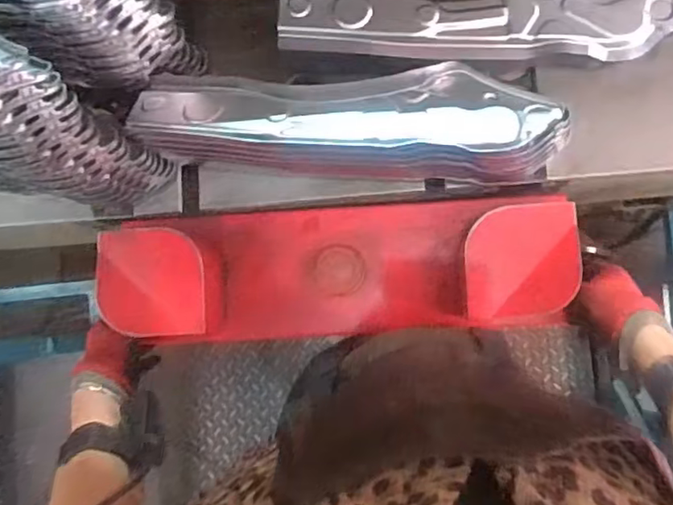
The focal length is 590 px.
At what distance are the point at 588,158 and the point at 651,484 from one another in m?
0.460

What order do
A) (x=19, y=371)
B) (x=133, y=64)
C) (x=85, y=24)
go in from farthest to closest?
(x=19, y=371) → (x=133, y=64) → (x=85, y=24)

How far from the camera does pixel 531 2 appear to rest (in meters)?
0.627

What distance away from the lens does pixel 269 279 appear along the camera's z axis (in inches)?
27.55

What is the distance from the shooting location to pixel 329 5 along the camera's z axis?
64.6cm

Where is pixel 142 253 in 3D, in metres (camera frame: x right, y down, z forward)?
(-0.215, 0.000, 0.667)

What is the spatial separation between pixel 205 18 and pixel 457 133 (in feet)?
1.301

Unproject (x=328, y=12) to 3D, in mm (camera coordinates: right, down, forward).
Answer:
(-9, -267, 646)

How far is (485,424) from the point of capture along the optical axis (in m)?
0.343

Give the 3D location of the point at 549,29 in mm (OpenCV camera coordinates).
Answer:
(234, -245, 626)

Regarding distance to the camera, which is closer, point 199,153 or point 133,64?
point 133,64

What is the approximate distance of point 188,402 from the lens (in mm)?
1474

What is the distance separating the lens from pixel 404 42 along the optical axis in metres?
0.651

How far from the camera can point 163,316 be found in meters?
0.665

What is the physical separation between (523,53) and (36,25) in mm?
497

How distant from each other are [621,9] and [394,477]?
580 millimetres

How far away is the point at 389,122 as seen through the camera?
0.580m

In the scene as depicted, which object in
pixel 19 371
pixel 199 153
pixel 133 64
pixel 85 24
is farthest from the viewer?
pixel 19 371

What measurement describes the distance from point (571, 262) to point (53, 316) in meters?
1.739

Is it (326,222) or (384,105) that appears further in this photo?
(326,222)

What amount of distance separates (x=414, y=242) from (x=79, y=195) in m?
0.385

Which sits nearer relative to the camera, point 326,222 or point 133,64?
point 133,64

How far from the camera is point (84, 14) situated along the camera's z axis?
562 mm
